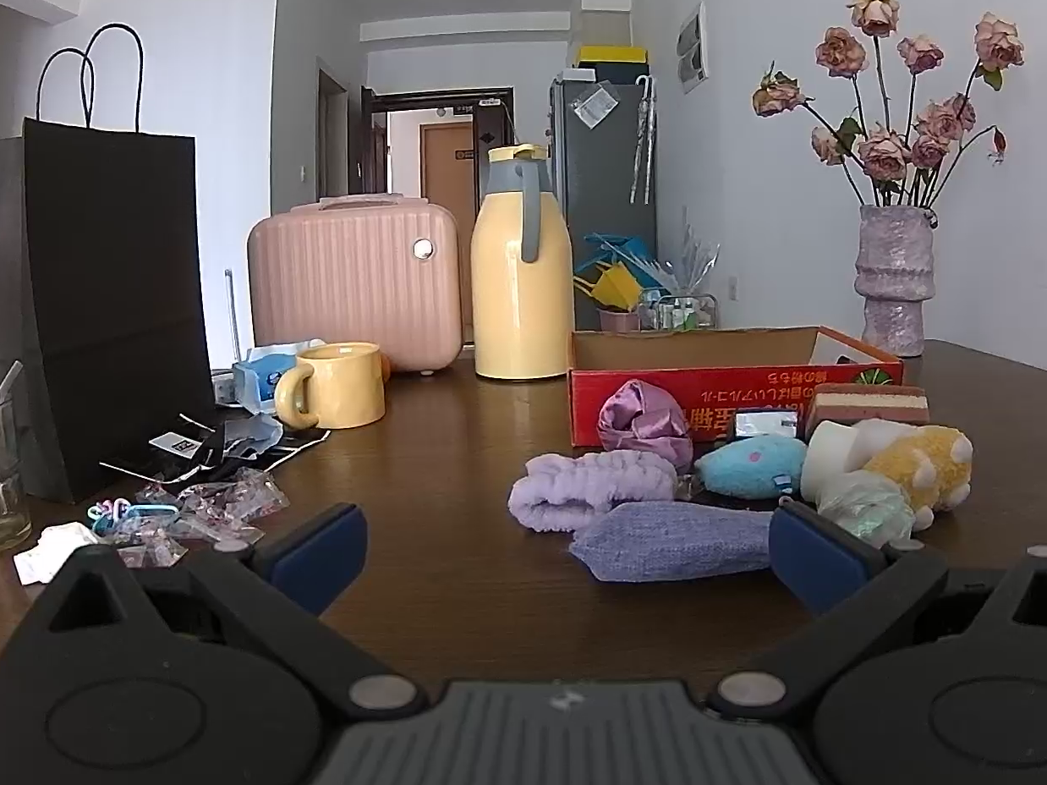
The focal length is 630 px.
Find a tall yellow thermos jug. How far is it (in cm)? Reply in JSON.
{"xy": [520, 242], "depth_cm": 80.0}
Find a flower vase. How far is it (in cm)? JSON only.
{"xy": [896, 280], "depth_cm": 89.6}
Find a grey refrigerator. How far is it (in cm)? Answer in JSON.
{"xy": [590, 158], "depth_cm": 338.8}
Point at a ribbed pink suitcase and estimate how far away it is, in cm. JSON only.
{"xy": [355, 265], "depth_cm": 82.1}
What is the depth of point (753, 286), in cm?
213.3
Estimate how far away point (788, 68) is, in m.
1.68
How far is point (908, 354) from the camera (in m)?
0.92
